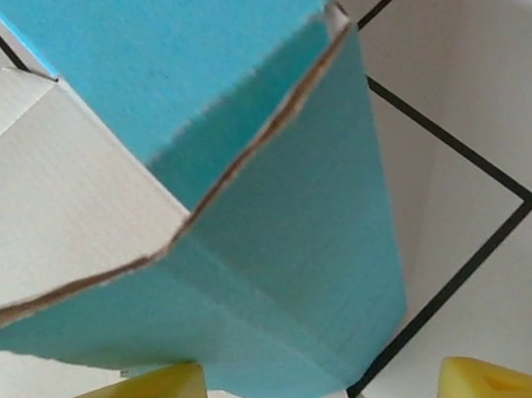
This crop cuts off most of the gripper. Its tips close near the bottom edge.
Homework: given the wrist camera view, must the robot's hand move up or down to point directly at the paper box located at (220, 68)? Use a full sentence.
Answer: To line up on the paper box located at (220, 68), the camera view shows the gripper should go up.
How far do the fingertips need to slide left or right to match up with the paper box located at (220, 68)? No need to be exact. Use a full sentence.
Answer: Relative to the jaws, the side-to-side position of the paper box located at (220, 68) is 11 millimetres left.
